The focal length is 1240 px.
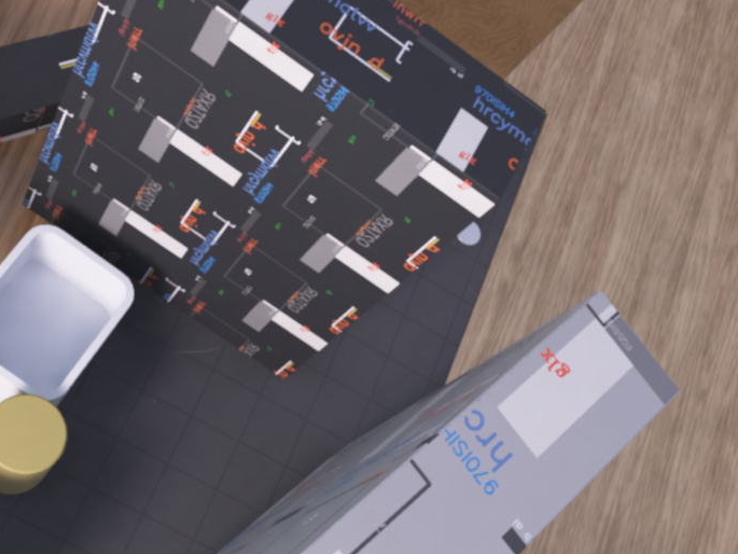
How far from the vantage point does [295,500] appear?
2.185 feet

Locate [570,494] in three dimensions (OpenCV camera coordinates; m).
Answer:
(0.079, 0.085, 0.486)

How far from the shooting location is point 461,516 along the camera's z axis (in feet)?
1.523

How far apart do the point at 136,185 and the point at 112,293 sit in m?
0.085

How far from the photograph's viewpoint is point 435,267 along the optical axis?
2.823 ft

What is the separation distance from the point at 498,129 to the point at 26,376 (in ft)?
1.077

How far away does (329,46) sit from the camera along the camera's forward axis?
0.535 metres

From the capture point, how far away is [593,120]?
2.061 meters

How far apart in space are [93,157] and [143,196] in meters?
0.034

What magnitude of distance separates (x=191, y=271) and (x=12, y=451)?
0.147 meters

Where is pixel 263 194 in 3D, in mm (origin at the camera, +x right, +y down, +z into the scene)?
(-53, -41, 625)

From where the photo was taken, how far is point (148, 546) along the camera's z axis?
2.347ft

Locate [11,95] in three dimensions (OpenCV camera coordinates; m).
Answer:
(-0.213, -0.108, 0.741)

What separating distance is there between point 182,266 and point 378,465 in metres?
0.248

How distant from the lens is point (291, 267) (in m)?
0.670

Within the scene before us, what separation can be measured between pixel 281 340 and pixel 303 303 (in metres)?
0.055

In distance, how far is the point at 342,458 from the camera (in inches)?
27.68

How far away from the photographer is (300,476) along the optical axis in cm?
76.7
